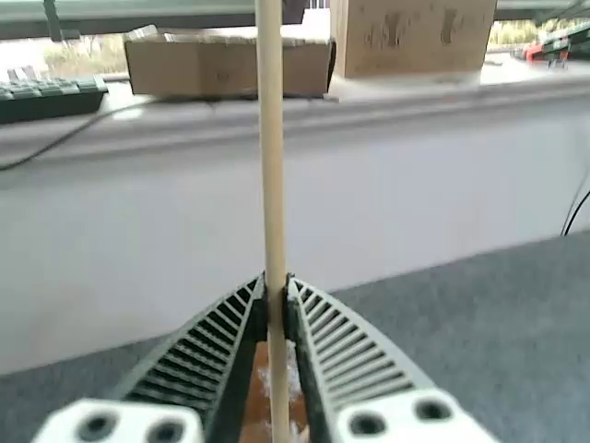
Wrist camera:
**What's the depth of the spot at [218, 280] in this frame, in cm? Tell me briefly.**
Along the camera's viewing axis, the spot at [218, 280] is 47.9 cm out.

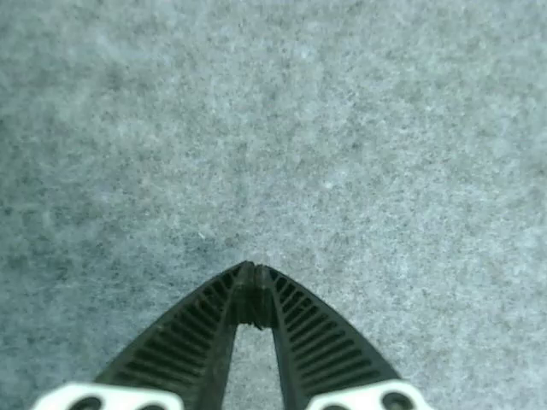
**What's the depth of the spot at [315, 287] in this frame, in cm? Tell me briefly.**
Along the camera's viewing axis, the spot at [315, 287] is 13.9 cm out.

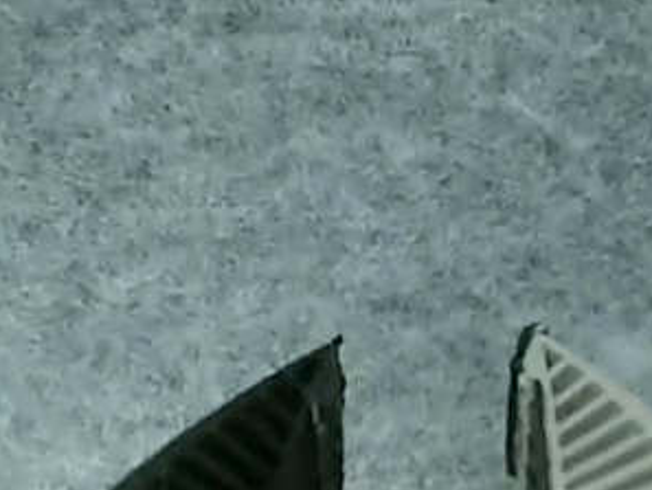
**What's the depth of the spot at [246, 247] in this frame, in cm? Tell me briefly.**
Along the camera's viewing axis, the spot at [246, 247] is 15.9 cm out.

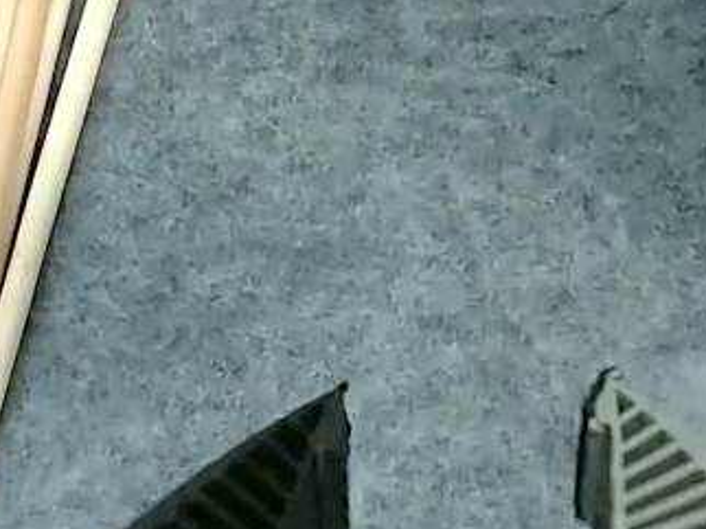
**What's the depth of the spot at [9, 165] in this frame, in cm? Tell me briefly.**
Along the camera's viewing axis, the spot at [9, 165] is 18.6 cm out.

